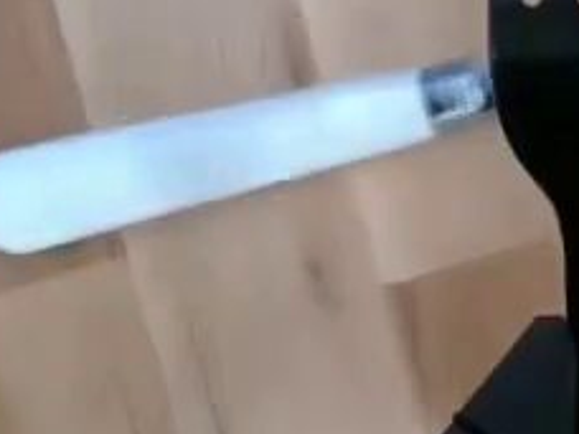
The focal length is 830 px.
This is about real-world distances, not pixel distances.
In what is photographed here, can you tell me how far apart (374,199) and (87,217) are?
51 millimetres

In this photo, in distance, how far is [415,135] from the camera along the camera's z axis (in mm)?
148

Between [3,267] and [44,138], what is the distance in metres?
0.025

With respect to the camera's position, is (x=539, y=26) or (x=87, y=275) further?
(x=87, y=275)

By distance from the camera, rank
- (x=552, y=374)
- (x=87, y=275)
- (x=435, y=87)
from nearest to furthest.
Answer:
(x=552, y=374)
(x=435, y=87)
(x=87, y=275)

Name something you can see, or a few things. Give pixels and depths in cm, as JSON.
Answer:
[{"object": "white-handled fork", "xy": [227, 163], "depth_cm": 15.5}]

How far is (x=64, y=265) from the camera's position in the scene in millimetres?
170

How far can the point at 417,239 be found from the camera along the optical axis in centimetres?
15.4

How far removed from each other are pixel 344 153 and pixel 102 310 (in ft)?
0.181

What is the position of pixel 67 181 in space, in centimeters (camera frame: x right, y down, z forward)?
(-3.8, -0.6, 16.2)

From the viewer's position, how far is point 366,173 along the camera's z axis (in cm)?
15.6

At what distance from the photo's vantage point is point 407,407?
6.08 inches

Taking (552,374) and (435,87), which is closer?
(552,374)

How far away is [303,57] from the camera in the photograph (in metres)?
0.159

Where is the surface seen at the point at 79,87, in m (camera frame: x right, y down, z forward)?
(-0.038, -0.024, 0.170)

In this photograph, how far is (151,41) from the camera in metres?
0.166

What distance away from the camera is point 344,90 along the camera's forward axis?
15.4 centimetres

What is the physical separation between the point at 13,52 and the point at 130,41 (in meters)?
0.022
